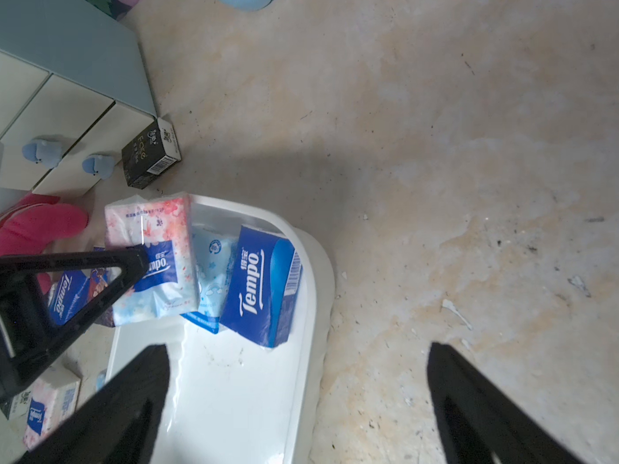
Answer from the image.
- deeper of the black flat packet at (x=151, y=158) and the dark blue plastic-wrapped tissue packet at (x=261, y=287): black flat packet
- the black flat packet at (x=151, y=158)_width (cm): 4.9
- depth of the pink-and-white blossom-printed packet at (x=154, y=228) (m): 0.191
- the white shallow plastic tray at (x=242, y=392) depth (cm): 24.9
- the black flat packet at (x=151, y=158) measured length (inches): 2.8
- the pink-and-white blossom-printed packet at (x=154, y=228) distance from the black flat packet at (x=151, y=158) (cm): 14.2
